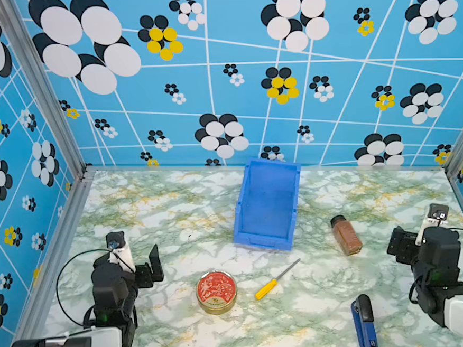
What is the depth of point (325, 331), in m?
0.898
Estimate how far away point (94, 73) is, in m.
1.019
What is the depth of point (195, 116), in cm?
112.7
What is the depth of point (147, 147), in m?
1.212
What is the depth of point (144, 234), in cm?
107.7
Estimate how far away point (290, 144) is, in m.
1.200
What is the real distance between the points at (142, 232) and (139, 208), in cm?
8.6
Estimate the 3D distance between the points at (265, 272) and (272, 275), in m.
0.021
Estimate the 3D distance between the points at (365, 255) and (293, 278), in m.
0.207
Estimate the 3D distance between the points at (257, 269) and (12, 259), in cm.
58.9
